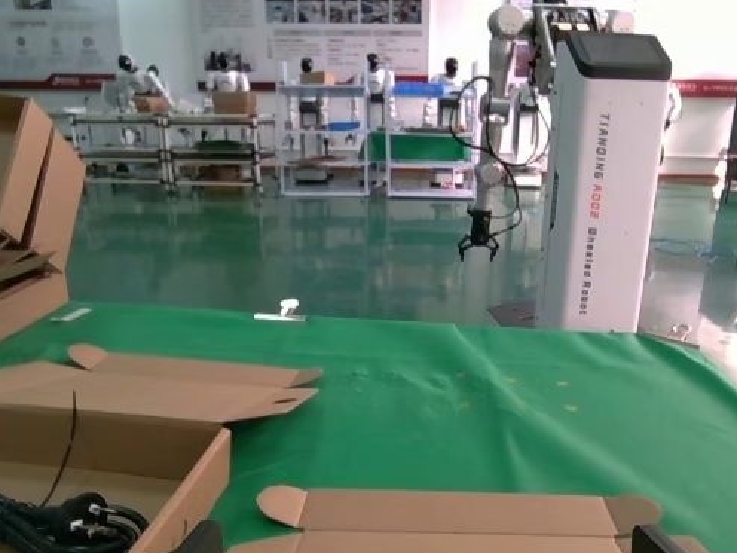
### Tell me the distance from the camera to the spot at (702, 9).
Approximately 16.5ft

### Taking the spot at (731, 138) as the closer one, how much farther is the spot at (375, 46)?
Approximately 2.5ft

### Give the depth of the spot at (623, 424) relative to the camera.
Approximately 1.9ft

### How far does the camera sit from the spot at (103, 173)?
Approximately 19.9ft

### how far the spot at (623, 424) from the spot at (605, 58)
Approximately 3.8ft

### How far into the scene is the spot at (605, 58), counting from the camera?
Approximately 4.7ft

### Depth estimate for the spot at (73, 23), please.
Approximately 19.9ft

